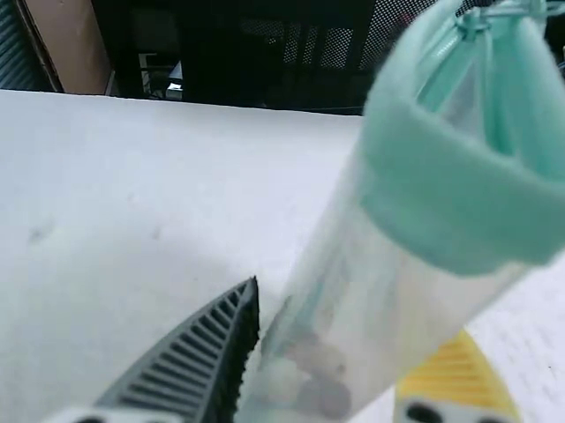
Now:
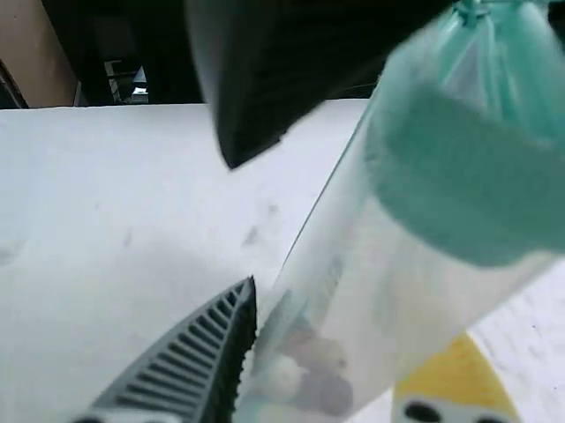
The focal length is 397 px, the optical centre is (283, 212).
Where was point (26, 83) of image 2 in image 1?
[64, 67]
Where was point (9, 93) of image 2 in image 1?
[47, 75]
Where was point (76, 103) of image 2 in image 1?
[108, 91]
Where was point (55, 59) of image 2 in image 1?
[94, 47]
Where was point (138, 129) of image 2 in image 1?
[170, 125]
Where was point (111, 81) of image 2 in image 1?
[144, 73]
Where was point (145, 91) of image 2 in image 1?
[179, 87]
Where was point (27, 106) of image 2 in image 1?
[63, 90]
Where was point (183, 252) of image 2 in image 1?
[202, 249]
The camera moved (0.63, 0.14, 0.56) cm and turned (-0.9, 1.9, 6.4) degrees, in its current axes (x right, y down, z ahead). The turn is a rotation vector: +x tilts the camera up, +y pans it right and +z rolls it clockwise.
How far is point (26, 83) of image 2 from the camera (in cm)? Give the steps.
In image 1: (64, 67)
Lens distortion: small
Corrected for the turn = (64, 67) rotated by (0.9, -1.9, -6.4) degrees = (30, 84)
Disparity in x = 30 - 26 = 4 px, too small to triangulate
Depth by eye ≈ 89.1 cm
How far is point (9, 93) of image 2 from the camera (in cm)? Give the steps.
In image 1: (47, 75)
Lens distortion: small
Corrected for the turn = (47, 75) rotated by (0.9, -1.9, -6.4) degrees = (13, 94)
Disparity in x = 13 - 9 = 4 px, too small to triangulate
Depth by eye ≈ 84.6 cm
